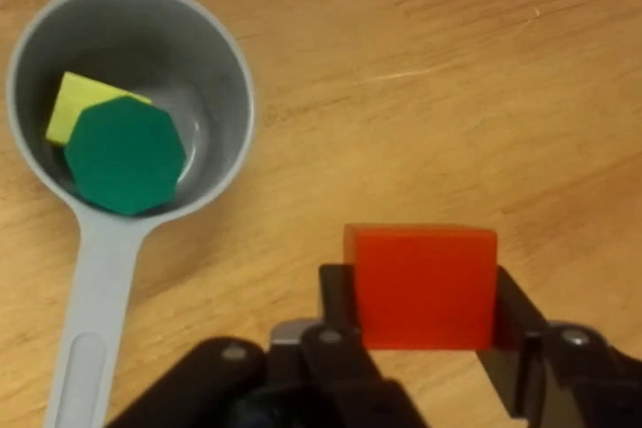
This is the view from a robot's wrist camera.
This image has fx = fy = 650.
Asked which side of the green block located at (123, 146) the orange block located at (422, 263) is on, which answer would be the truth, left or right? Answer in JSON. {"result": "right"}
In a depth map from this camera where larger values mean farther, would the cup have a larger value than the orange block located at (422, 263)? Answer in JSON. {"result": "yes"}
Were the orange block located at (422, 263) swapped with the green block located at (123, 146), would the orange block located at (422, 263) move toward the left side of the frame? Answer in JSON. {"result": "yes"}
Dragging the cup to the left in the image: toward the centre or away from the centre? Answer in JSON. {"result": "away from the centre"}
